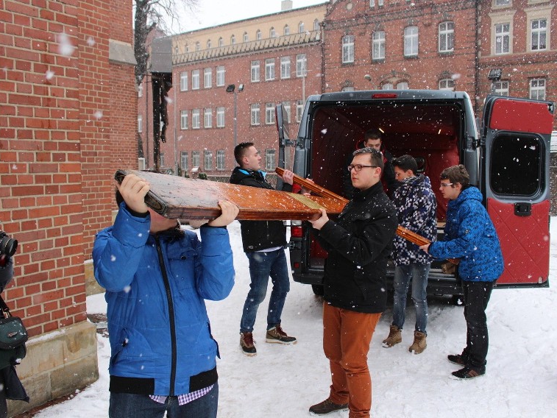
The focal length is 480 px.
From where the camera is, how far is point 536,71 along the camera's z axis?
2965cm

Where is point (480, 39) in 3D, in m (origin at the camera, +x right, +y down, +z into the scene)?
(12.99, -10.89, 30.66)

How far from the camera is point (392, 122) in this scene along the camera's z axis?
24.8ft

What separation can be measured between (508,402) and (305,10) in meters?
40.9

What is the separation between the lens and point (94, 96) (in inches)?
243

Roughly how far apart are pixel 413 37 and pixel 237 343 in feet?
105

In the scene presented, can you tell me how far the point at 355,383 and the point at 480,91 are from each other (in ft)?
103

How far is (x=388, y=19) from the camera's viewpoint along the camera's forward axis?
3316 centimetres

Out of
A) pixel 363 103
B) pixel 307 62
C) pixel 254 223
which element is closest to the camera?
pixel 254 223

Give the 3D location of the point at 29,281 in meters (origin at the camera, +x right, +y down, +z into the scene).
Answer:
(-1.74, 0.51, 3.37)

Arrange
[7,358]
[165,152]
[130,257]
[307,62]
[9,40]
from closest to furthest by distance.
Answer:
[130,257], [7,358], [9,40], [307,62], [165,152]

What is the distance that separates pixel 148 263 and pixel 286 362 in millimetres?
2768

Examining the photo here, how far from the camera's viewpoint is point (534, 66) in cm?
2968

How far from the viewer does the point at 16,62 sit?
3250 mm

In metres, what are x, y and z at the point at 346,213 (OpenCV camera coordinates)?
(0.46, 0.03, 3.26)

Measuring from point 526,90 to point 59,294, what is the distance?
106ft

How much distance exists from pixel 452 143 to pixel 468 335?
17.5 feet

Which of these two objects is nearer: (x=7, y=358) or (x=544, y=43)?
(x=7, y=358)

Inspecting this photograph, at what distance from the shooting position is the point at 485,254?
3.95m

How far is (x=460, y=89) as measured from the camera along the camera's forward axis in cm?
3078

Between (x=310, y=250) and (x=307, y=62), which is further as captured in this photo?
(x=307, y=62)

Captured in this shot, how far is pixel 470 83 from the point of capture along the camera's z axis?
30584 mm

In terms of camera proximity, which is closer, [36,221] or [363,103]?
[36,221]
